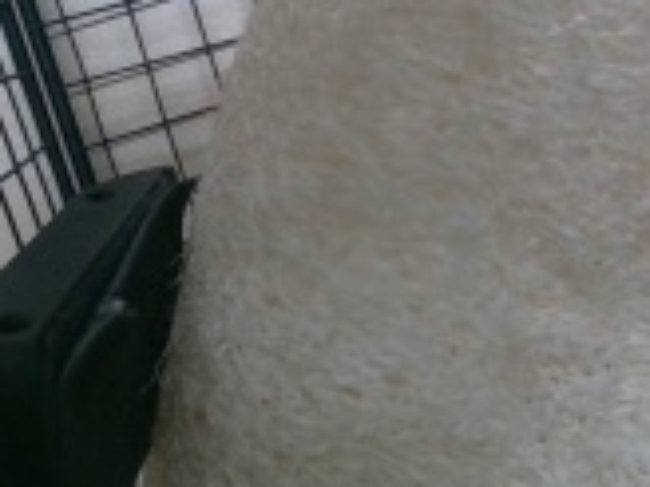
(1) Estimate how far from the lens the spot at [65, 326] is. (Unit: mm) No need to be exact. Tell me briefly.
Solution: About 71 mm.
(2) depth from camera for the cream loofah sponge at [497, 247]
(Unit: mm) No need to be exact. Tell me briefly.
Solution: 74 mm, roughly.
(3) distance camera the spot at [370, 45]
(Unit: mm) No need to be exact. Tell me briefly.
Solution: Maybe 74 mm.
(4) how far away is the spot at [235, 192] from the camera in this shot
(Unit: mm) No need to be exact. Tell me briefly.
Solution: It's roughly 80 mm from the lens.
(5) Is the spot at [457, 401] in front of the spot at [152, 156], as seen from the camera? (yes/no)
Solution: Yes
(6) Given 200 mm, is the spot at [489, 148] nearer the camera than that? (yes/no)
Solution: Yes
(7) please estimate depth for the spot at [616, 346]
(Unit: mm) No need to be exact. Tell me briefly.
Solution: It's roughly 73 mm from the lens.
